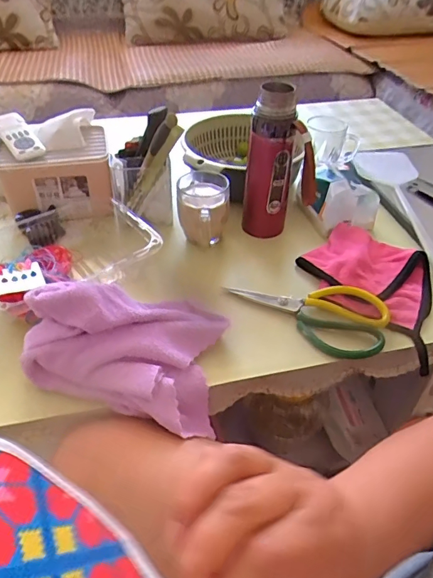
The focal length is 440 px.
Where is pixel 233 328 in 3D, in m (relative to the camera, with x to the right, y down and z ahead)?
(0.021, 0.049, 0.544)

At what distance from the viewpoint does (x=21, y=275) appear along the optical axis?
0.537m

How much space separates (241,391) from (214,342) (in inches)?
2.61

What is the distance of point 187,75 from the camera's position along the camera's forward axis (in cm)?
142.8

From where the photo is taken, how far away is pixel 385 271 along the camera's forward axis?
0.616 meters

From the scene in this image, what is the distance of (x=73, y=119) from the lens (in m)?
0.698

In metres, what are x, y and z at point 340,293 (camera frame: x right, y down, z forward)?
(0.163, 0.006, 0.577)

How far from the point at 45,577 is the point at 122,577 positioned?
0.051 metres

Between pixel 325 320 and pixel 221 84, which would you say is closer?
pixel 325 320

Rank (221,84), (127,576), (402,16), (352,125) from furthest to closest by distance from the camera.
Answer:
(402,16) → (221,84) → (352,125) → (127,576)

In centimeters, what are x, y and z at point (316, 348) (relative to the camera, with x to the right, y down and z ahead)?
(12.1, 7.2, 53.0)

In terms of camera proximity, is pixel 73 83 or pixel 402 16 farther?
pixel 402 16

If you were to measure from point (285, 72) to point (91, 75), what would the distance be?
657 millimetres

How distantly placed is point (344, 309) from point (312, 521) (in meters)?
0.401

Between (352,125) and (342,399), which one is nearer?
(342,399)

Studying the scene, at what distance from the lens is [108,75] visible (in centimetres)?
144.1

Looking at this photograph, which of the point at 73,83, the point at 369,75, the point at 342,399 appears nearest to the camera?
the point at 342,399

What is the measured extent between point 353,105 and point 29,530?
115.8cm

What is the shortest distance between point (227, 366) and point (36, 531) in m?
0.319

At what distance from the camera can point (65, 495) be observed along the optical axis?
0.240 meters

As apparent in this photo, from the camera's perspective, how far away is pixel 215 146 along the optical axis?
875mm

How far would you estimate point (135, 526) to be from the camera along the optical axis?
39.4cm

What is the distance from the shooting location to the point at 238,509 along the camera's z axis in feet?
0.591
